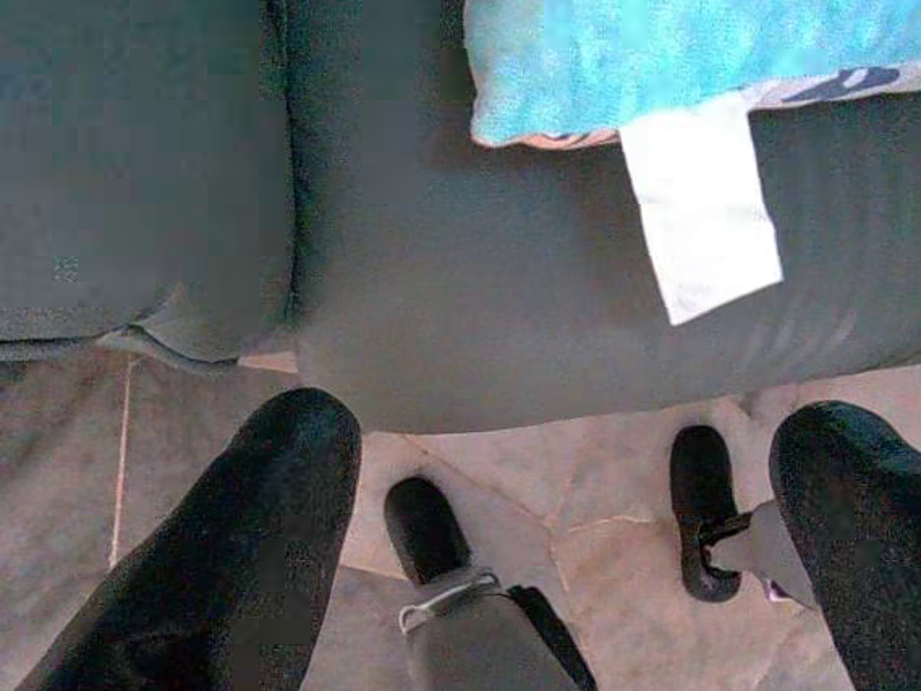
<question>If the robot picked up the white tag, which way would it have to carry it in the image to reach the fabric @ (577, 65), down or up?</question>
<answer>up</answer>
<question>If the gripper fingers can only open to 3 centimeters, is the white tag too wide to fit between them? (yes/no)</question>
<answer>yes</answer>
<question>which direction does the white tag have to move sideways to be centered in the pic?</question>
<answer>left</answer>
